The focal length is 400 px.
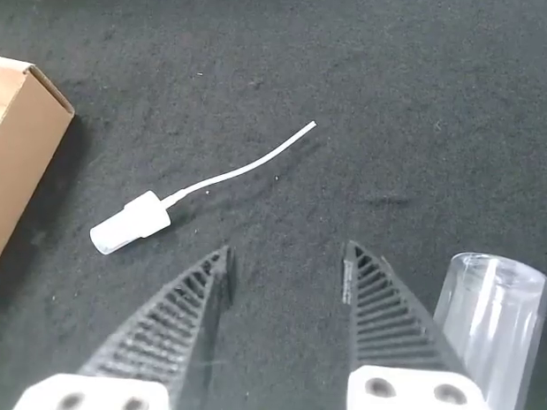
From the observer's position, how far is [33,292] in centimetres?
25.0

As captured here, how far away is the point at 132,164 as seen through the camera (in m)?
0.28

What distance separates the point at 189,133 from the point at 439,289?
0.619ft

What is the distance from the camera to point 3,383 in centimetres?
23.3

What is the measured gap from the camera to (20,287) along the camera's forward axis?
252mm

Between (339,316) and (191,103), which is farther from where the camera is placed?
(191,103)

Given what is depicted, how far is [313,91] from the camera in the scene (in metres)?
0.28

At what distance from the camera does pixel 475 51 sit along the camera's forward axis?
0.932 ft

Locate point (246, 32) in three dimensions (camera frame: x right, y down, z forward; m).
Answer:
(-0.021, -0.134, 0.310)

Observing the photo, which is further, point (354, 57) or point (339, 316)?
point (354, 57)

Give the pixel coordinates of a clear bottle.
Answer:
[486,317]

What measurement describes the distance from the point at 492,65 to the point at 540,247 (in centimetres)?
12.8

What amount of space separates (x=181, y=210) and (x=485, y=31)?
0.815 ft

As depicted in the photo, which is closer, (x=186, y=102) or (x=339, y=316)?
(x=339, y=316)

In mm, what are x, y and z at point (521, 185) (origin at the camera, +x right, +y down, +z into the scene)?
(150, -12, 247)

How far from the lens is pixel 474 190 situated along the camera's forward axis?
0.25 meters

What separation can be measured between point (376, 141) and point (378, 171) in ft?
0.07

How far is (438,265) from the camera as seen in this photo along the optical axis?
23.3 cm
